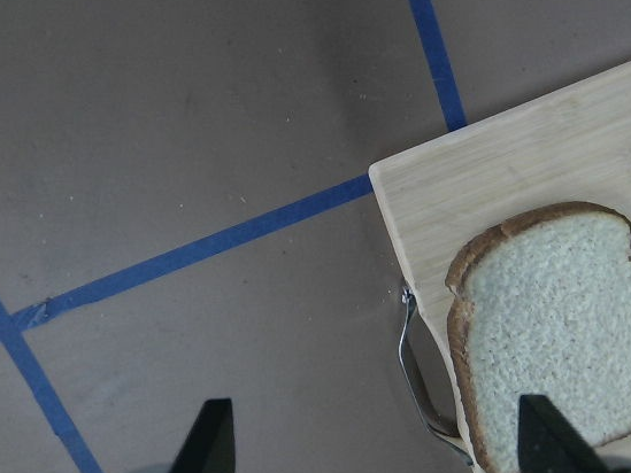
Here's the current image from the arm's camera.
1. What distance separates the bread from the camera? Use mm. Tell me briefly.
Its depth is about 261 millimetres.
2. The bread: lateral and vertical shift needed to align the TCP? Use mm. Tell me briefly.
Just 96 millimetres right and 4 millimetres up.
